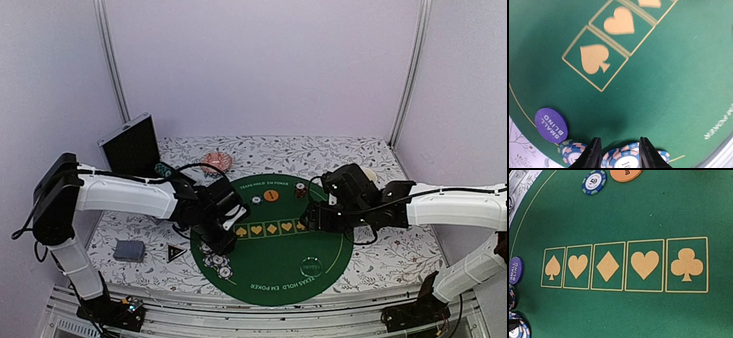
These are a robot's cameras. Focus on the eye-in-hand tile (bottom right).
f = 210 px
| point x=545, y=227 distance from viewpoint (centimeters) | 30.6 |
| distance camera to point x=514, y=330 (centimeters) | 27.6 |
| depth to point x=673, y=222 (centimeters) | 21.4 |
| closest to lens, point x=526, y=186 or point x=606, y=263 | point x=606, y=263 |
